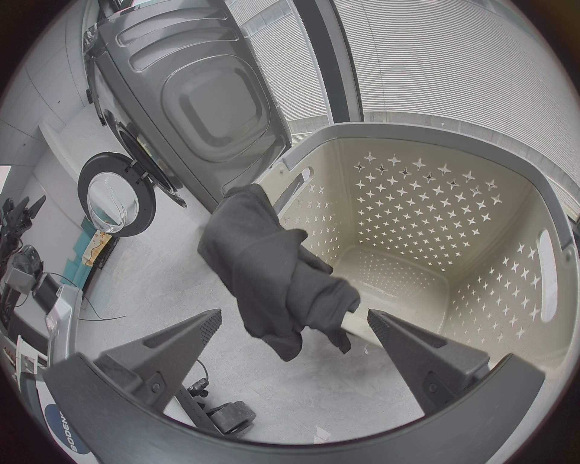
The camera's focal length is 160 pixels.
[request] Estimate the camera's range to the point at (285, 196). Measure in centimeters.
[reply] 24.3 cm
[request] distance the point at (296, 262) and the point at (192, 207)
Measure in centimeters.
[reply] 47.7 cm
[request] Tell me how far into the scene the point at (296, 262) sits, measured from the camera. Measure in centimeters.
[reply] 12.1 cm
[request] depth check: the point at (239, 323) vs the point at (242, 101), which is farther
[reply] The point at (239, 323)
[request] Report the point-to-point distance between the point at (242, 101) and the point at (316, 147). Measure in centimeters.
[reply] 29.4 cm
